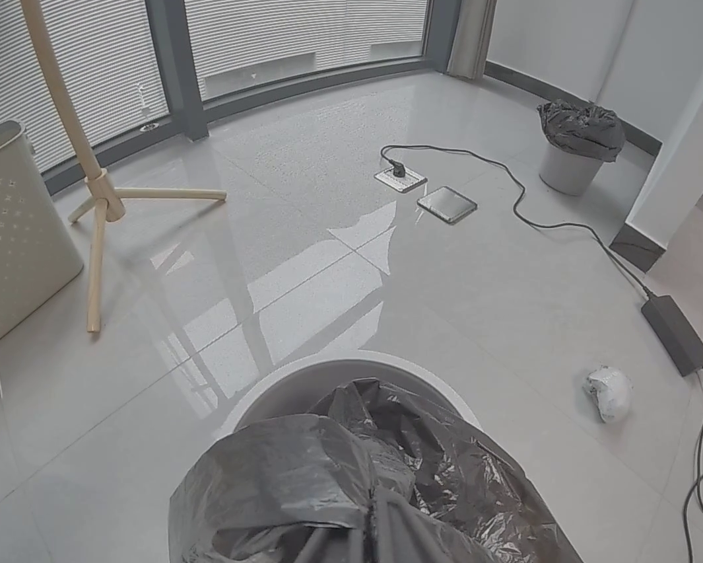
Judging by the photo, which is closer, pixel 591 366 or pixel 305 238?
pixel 591 366

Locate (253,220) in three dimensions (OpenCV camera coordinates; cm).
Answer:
(-24.1, -15.2, 83.3)

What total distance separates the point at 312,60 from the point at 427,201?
1003mm

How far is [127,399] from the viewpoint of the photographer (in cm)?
51.3

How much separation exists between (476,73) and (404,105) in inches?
28.93

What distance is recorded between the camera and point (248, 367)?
567mm

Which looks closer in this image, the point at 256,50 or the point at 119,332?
the point at 119,332

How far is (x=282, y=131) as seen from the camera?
3.841ft

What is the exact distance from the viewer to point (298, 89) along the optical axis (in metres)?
1.376

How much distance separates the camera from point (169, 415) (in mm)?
502

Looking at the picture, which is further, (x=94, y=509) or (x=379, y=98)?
(x=379, y=98)

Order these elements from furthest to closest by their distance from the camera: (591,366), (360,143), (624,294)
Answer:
(360,143), (624,294), (591,366)

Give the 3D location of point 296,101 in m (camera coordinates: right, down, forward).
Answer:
(-0.235, -0.762, 1.370)

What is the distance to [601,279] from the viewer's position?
0.744 meters

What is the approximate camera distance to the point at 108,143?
1.008 metres

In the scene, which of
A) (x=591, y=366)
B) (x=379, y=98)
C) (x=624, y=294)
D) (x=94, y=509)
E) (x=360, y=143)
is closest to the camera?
(x=94, y=509)

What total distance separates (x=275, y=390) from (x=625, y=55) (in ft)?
7.010

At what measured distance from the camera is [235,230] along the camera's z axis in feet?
2.645

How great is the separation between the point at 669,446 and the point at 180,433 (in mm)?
895

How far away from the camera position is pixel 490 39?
5.268 ft

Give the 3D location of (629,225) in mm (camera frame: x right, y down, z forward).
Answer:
(751, -169, 764)

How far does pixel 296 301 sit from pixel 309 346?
0.344ft

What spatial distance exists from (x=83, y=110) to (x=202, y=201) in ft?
1.958
